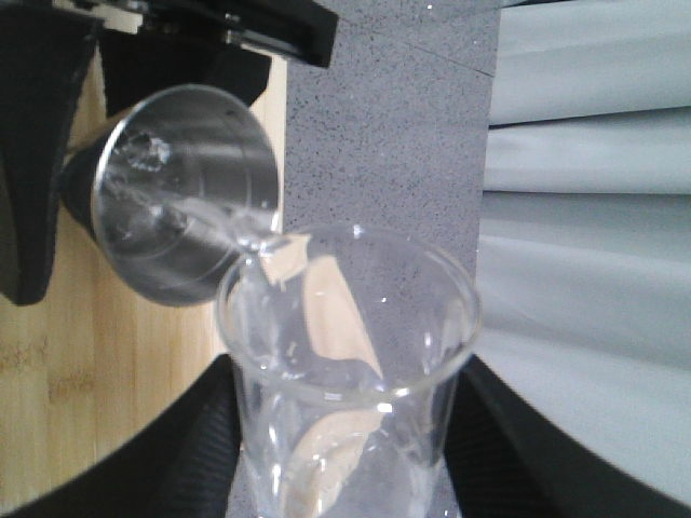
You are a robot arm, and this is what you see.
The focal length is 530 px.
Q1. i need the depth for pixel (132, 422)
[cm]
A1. It's 26.5 centimeters away.

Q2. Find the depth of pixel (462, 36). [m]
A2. It's 0.495 meters away.

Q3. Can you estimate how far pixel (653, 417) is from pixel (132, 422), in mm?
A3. Estimated: 464 millimeters.

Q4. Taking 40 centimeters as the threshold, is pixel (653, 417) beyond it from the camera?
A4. yes

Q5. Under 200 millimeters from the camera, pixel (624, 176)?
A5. no

